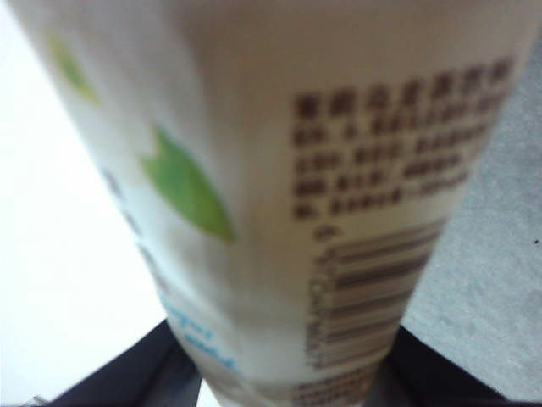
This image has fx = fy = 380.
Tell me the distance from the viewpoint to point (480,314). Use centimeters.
33.0 centimeters

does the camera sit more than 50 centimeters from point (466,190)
no

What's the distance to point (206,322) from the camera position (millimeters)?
71 millimeters

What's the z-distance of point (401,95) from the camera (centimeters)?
4.3 centimeters

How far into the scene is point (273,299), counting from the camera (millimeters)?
61 millimeters

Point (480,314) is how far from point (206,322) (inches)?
12.9 inches

